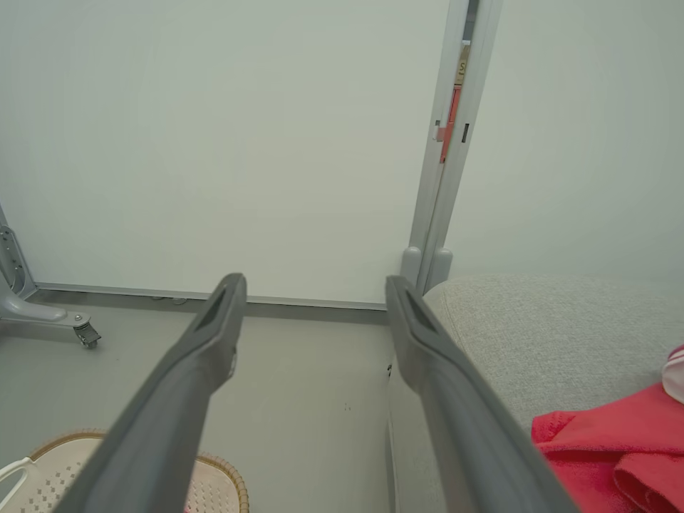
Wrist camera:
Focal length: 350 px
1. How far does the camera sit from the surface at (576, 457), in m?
The surface at (576, 457) sits about 0.23 m away.
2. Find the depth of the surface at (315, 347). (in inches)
I'd estimate 32 in.
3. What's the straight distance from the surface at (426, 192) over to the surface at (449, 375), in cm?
It comes to 70 cm.
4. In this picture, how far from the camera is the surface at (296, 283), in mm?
833 mm.
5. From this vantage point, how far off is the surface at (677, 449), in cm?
Estimated at 22 cm.
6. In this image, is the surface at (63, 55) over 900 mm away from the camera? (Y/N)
N
